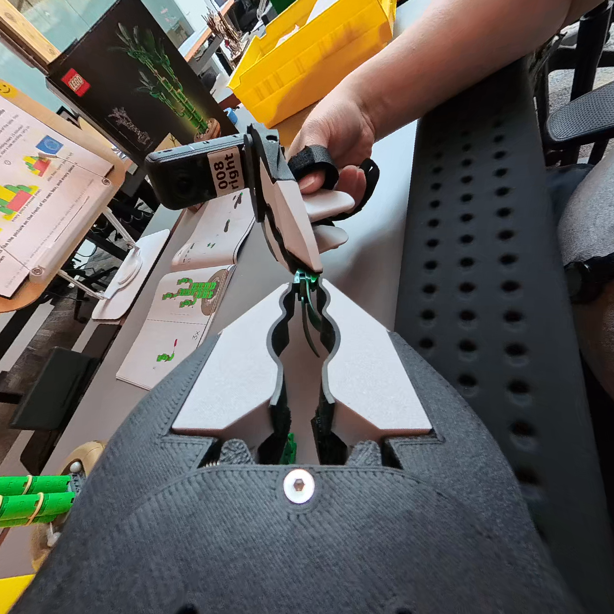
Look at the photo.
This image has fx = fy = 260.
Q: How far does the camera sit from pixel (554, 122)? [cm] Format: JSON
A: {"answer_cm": 34.0}
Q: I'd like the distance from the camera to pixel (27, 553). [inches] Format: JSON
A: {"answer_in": 12.5}
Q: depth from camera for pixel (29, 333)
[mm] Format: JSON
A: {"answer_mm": 3317}
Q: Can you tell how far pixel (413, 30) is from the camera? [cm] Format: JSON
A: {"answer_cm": 22.6}
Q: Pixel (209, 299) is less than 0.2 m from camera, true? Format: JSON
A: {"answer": false}
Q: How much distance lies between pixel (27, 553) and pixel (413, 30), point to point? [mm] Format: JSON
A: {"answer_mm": 708}
